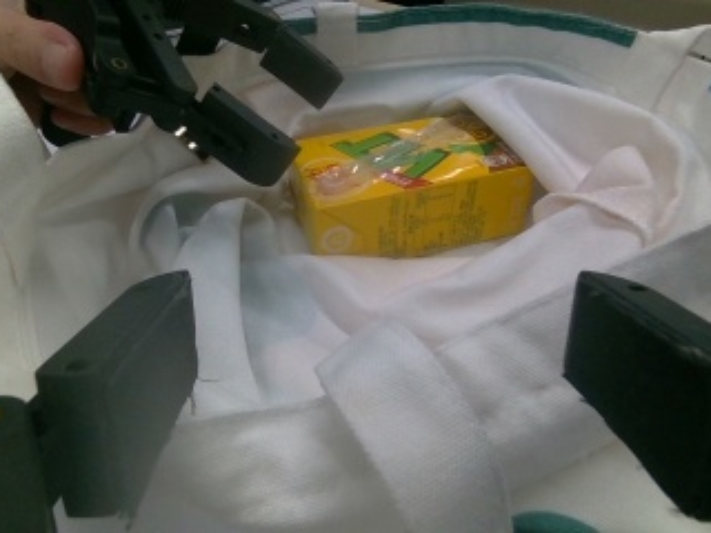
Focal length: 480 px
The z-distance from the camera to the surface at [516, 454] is 129mm.
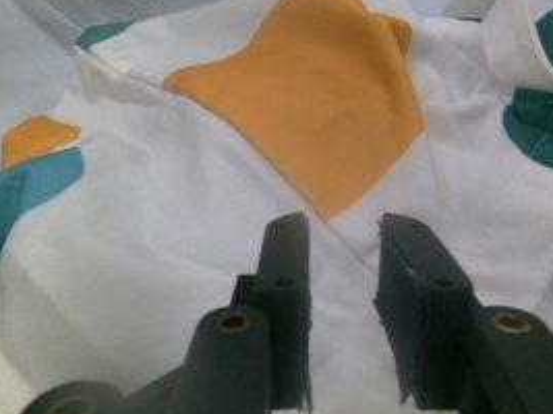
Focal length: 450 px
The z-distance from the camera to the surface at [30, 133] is 238mm.
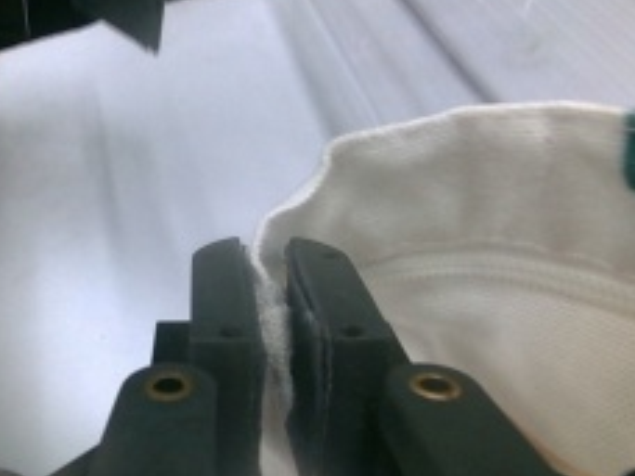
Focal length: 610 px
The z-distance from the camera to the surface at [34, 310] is 224mm.
